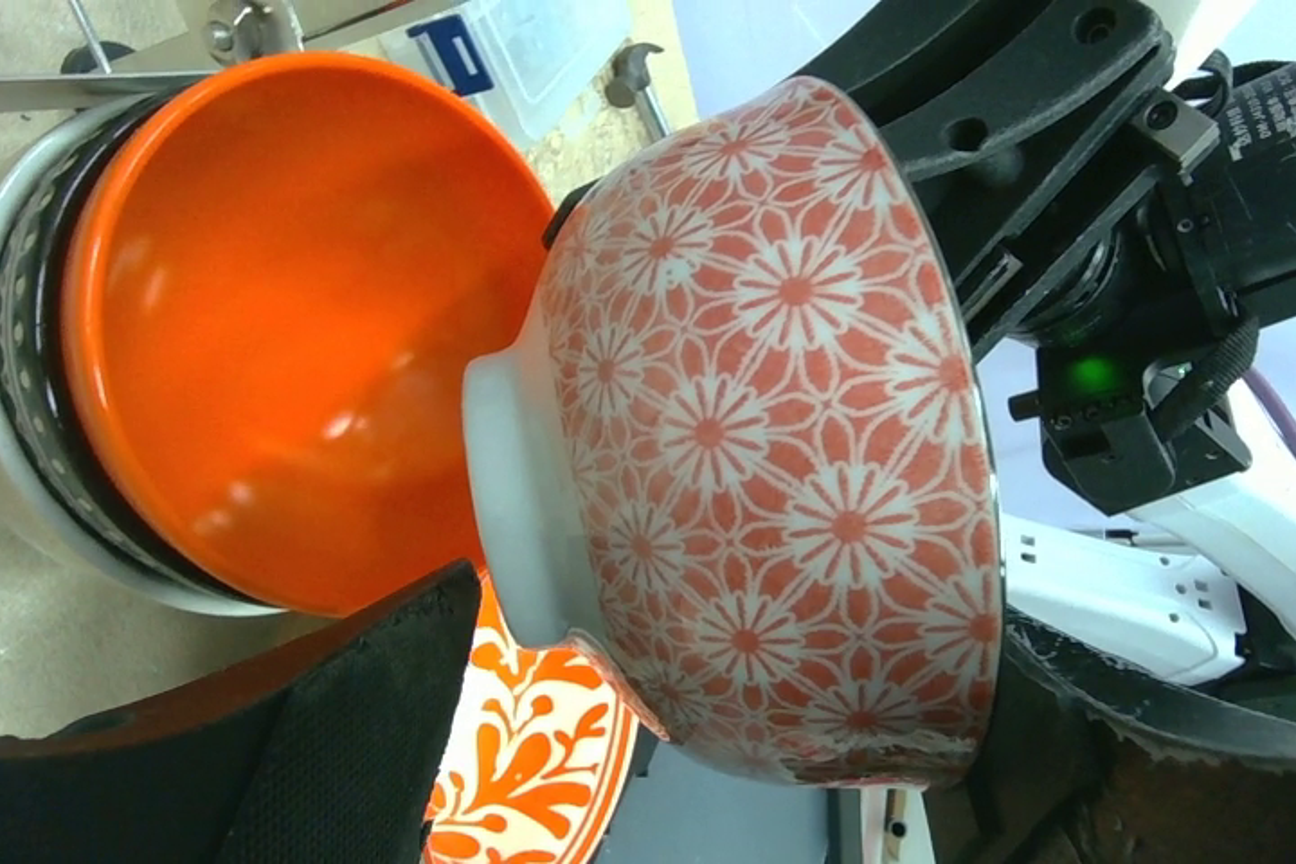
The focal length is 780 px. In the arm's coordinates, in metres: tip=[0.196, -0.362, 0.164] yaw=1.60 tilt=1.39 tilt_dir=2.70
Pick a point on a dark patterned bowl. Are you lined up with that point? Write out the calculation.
Dark patterned bowl: at (26, 292)
Going straight down, the gripper lands at: (155, 582)
Gap right in the image ~ -0.074 m
Gap up in the image ~ 0.040 m
Image right, in the arm's axes = (cos(yaw), sin(yaw)) = (cos(1.60), sin(1.60)) = (-0.029, 1.000)
Image up, in the arm's axes = (-sin(yaw), cos(yaw)) = (-1.000, -0.029)
Move = gap right * image right + gap up * image up = -0.074 * (-0.029, 1.000) + 0.040 * (-1.000, -0.029) = (-0.038, -0.075) m
New position = tip + move = (0.196, -0.362) + (-0.038, -0.075) = (0.158, -0.437) m
Length of the move = sqrt((-0.038)**2 + (-0.075)**2) = 0.084 m
Lined up (within 0.02 m)? 0.084 >= 0.02, so no
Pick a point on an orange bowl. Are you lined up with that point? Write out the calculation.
Orange bowl: at (306, 261)
Going straight down, the gripper lands at: (155, 582)
Gap right in the image ~ -0.021 m (measured in the arm's xy plane; from this camera angle, the point appears right of the landing spot)
Gap up in the image ~ 0.071 m
Image right, in the arm's axes = (cos(yaw), sin(yaw)) = (cos(1.60), sin(1.60)) = (-0.029, 1.000)
Image up, in the arm's axes = (-sin(yaw), cos(yaw)) = (-1.000, -0.029)
Move = gap right * image right + gap up * image up = -0.021 * (-0.029, 1.000) + 0.071 * (-1.000, -0.029) = (-0.070, -0.023) m
New position = tip + move = (0.196, -0.362) + (-0.070, -0.023) = (0.126, -0.385) m
Length of the move = sqrt((-0.070)**2 + (-0.023)**2) = 0.074 m
Lined up (within 0.02 m)? 0.074 >= 0.02, so no
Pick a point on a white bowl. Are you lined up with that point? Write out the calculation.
White bowl: at (0, 481)
Going straight down, the gripper lands at: (155, 582)
Gap right in the image ~ -0.063 m
Gap up in the image ~ 0.013 m
Image right, in the arm's axes = (cos(yaw), sin(yaw)) = (cos(1.60), sin(1.60)) = (-0.029, 1.000)
Image up, in the arm's axes = (-sin(yaw), cos(yaw)) = (-1.000, -0.029)
Move = gap right * image right + gap up * image up = -0.063 * (-0.029, 1.000) + 0.013 * (-1.000, -0.029) = (-0.011, -0.063) m
New position = tip + move = (0.196, -0.362) + (-0.011, -0.063) = (0.185, -0.425) m
Length of the move = sqrt((-0.011)**2 + (-0.063)**2) = 0.064 m
Lined up (within 0.02 m)? 0.064 >= 0.02, so no
